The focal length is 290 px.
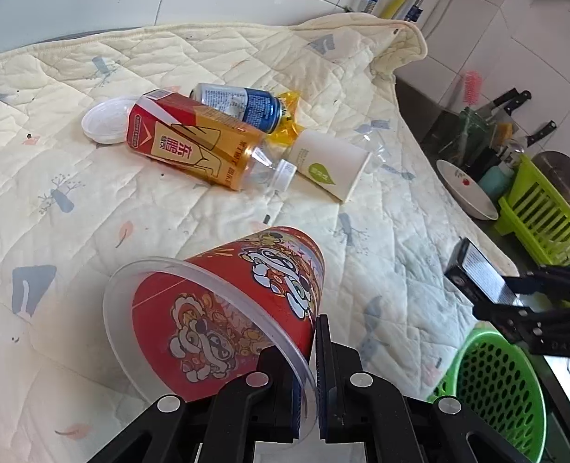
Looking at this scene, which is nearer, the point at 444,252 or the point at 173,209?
the point at 173,209

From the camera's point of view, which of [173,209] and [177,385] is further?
[173,209]

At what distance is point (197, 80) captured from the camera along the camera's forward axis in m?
0.369

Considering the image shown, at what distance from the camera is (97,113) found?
0.284 m

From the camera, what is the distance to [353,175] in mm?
305

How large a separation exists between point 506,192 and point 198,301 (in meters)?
0.727

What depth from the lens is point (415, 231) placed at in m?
0.357

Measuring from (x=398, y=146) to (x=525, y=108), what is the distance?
1.843 feet

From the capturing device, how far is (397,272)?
290 mm

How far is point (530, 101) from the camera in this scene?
1.826 ft

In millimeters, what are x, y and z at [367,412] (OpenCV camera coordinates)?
(21, 48, 62)

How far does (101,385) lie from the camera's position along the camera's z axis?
0.131m

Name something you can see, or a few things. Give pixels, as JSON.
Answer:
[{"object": "red noodle cup", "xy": [234, 318]}]

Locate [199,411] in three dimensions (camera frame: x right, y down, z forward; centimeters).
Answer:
(-2.6, 5.2, 6.9)

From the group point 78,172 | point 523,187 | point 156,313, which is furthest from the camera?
point 523,187

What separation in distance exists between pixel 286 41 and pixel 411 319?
452 mm

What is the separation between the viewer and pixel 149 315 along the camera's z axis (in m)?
0.122

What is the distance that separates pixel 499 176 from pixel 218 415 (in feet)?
2.506
